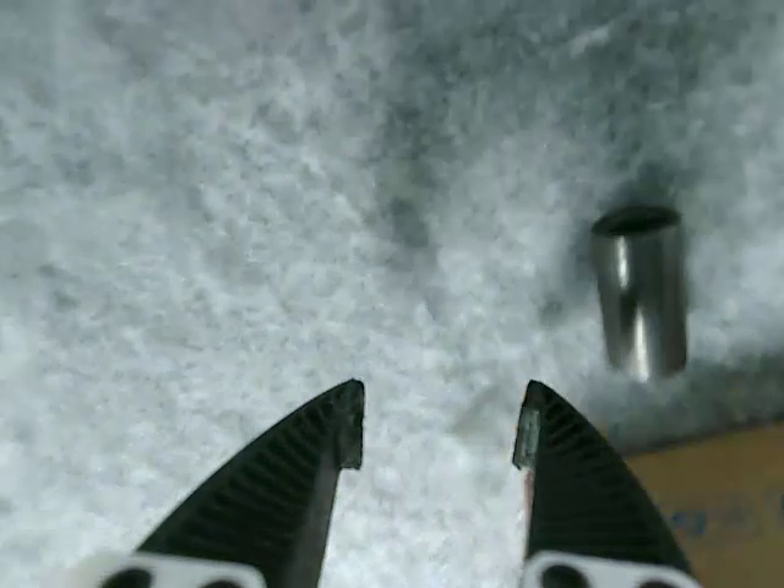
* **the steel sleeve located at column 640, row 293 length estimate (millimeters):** 41
